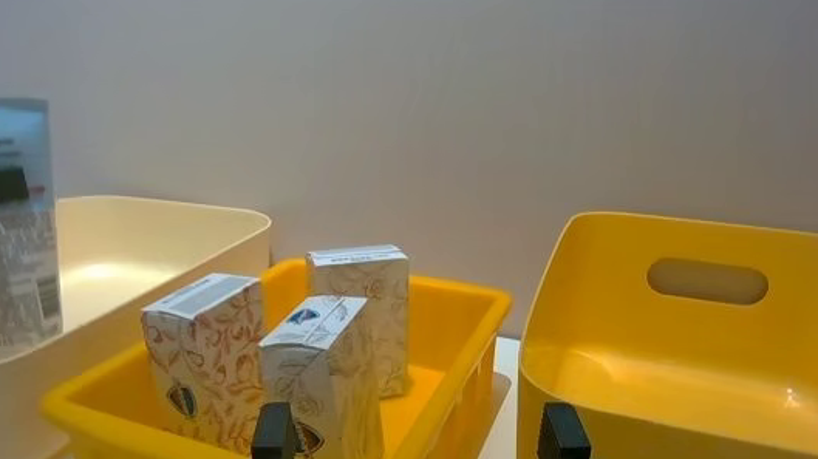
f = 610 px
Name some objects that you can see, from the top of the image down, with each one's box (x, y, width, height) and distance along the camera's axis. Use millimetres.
1. small patterned box: [308, 246, 102, 151]; 384 mm
2. small patterned box: [142, 274, 122, 180]; 304 mm

